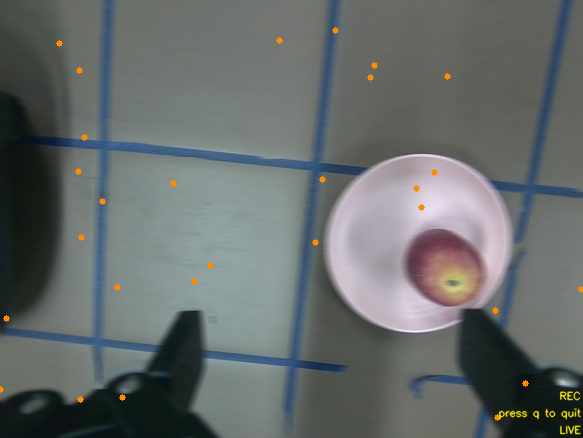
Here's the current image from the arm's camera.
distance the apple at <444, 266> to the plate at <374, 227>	0.093 m.
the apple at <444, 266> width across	0.082 m.
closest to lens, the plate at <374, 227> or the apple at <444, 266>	The apple.
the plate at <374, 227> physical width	0.197 m.
